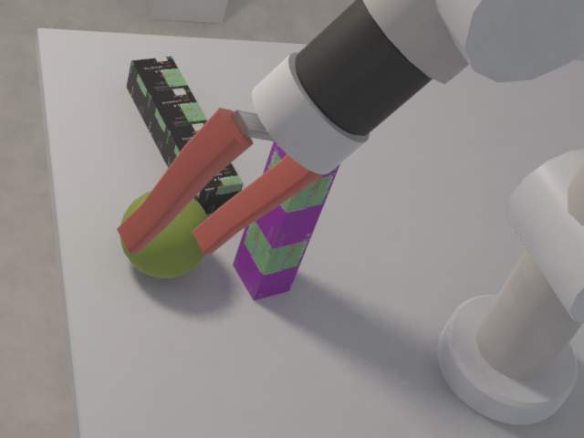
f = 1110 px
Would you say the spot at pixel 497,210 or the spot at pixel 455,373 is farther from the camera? spot at pixel 497,210
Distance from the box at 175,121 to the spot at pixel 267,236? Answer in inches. 7.9
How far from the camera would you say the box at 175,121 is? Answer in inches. 44.6
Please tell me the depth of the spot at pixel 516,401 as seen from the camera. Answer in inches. 39.6
